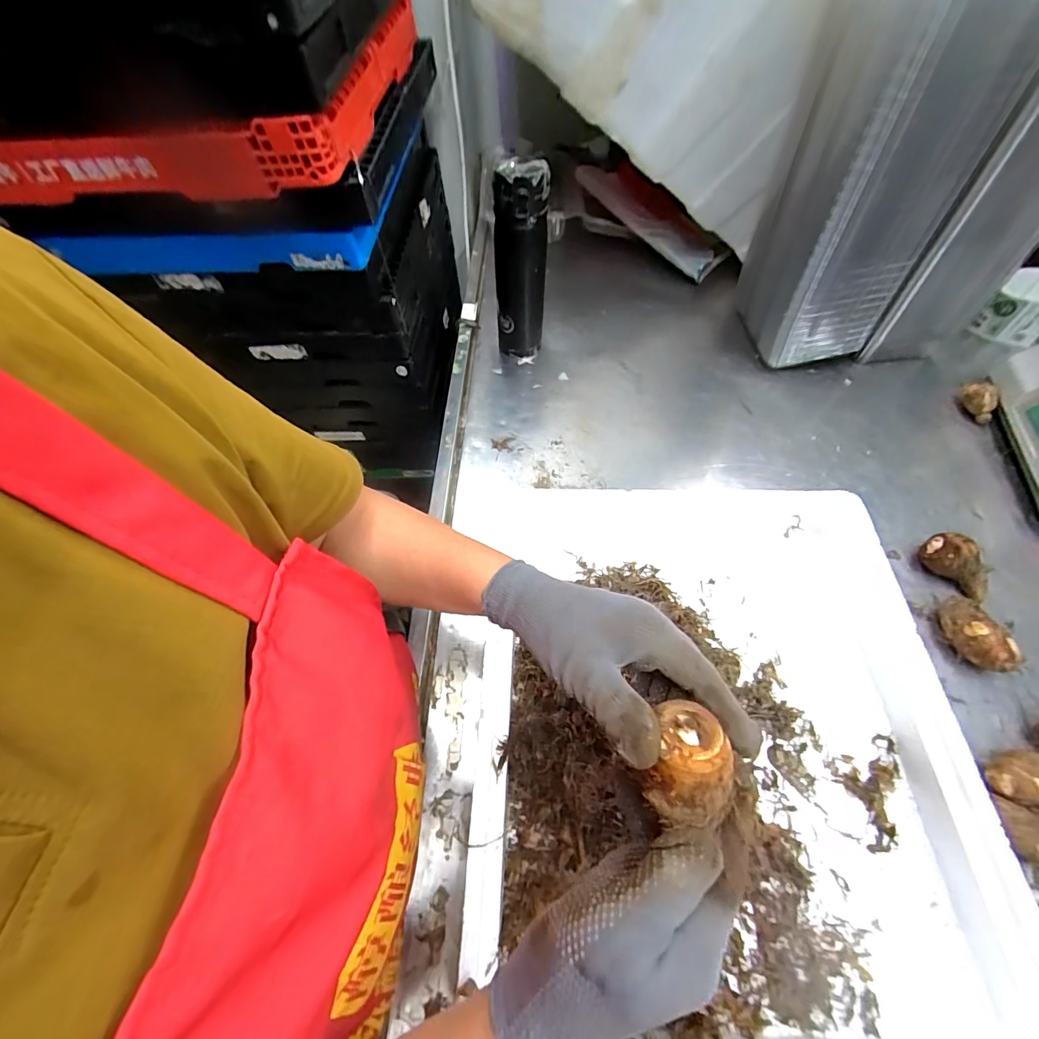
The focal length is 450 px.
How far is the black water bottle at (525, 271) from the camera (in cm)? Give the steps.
Edges: (521, 159), (521, 361)
Physical size ≈ 26.8 cm
Size in the image = 361 - 159 = 202 px
Depth = focal length × physical size / size in the image = 450 × 26.8 / 202 = 59.7 cm
